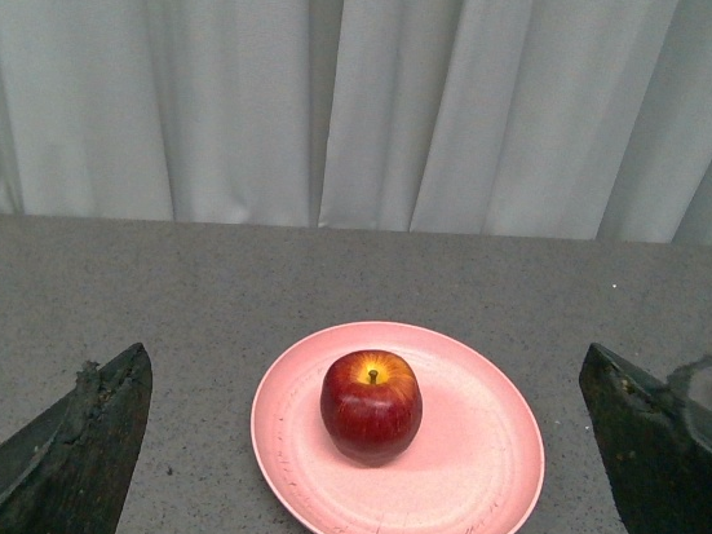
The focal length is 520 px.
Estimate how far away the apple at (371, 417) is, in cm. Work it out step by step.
True span ~ 8.4 cm
Edge pixels: (371, 349), (371, 464)
Span in the image = 464 - 349 = 115 px
Depth = focal length * true span / span in the image = 520 * 8.4 / 115 = 38.0 cm
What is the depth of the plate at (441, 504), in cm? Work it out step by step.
True span ~ 22.2 cm
Edge pixels: (255, 396), (539, 491)
Span in the image = sqrt((539 - 255)**2 + (491 - 396)**2) = 299 px
Depth = focal length * true span / span in the image = 520 * 22.2 / 299 = 38.6 cm
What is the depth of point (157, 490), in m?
0.376
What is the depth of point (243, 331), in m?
0.530
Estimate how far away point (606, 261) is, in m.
0.690
